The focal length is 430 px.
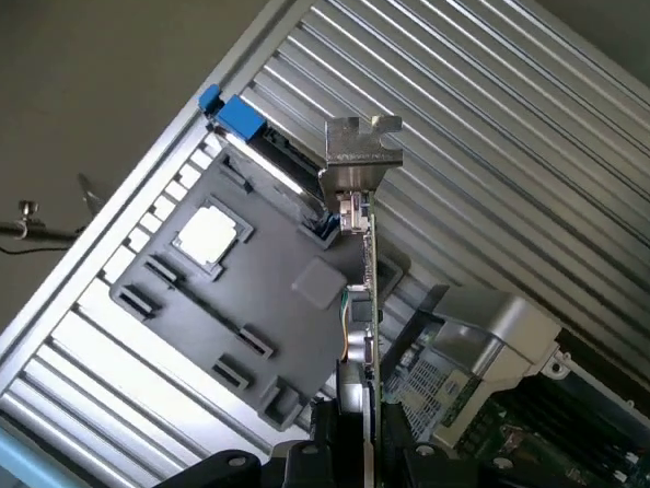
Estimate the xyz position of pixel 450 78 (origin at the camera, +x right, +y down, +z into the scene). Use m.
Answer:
(0.131, -0.173, 0.453)

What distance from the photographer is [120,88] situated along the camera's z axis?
4.196 ft

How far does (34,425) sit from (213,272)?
0.22 metres

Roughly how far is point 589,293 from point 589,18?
31.8 centimetres

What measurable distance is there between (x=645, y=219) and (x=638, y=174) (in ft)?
0.16

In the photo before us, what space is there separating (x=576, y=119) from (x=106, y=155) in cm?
121.3

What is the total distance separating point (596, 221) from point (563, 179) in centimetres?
5.6

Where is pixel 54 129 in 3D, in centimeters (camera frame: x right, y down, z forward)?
(-79.8, -33.7, 126.1)

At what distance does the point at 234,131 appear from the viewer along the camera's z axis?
0.27 metres

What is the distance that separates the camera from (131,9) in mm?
1308

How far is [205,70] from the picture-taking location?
4.244 feet

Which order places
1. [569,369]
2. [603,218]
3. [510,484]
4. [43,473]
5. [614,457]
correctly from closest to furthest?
[510,484], [569,369], [43,473], [614,457], [603,218]

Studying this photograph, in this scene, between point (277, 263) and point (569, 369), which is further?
point (277, 263)

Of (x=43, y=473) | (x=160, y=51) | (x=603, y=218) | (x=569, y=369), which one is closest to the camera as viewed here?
(x=569, y=369)

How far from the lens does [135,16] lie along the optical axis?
4.283 ft

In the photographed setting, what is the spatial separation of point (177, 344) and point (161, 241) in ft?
0.33

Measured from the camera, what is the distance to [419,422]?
0.29 metres

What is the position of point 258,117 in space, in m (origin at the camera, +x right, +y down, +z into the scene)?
(-0.041, -0.079, 0.271)

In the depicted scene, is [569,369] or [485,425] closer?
[569,369]

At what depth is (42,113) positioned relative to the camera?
1.26m

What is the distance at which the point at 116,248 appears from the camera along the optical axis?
0.42 m

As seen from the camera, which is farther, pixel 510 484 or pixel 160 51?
pixel 160 51

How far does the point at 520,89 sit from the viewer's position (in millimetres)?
457
